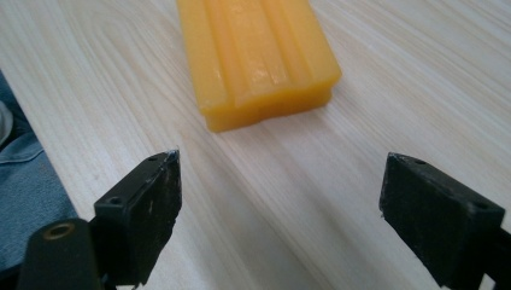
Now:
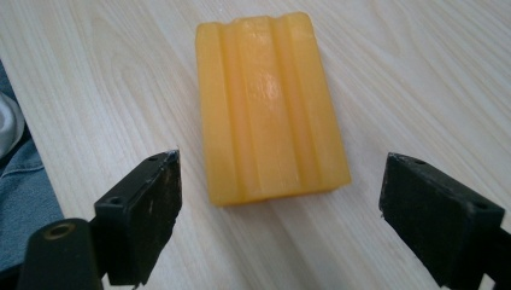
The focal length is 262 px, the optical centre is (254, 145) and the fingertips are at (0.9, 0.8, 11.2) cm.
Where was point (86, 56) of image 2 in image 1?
[65, 18]
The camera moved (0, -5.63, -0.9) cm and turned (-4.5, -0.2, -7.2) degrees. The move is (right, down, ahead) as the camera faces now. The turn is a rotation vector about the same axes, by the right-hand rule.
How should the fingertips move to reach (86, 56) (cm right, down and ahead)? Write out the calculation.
In image 1: (65, 18)
Lens distortion: small
With the camera's turn undone = (65, 18) rotated by (4.5, 0.2, 7.2) degrees = (77, -32)
Parallax in y = -32 - 56 = -88 px
Pixels from centre = -32 - 145 = -177 px
Depth = (focal length * move down - pixels from centre * move ahead) / parallax = (262 * (-5.63) - (-177) * (-0.9)) / (-88) = (-1475.06 - 159.3) / (-88) = -1634.36 / (-88) = 18.6 cm
Right of the camera ≈ -12.1 cm
Down from the camera ≈ -6.4 cm
From the fingertips = (right, down, depth) - fingertips = (-12.1, -6.4, 18.6) - (0.9, 0.8, 11.2) = (-13.0, -7.2, 7.4) cm
If I closed now, would that point be between the fingertips? no
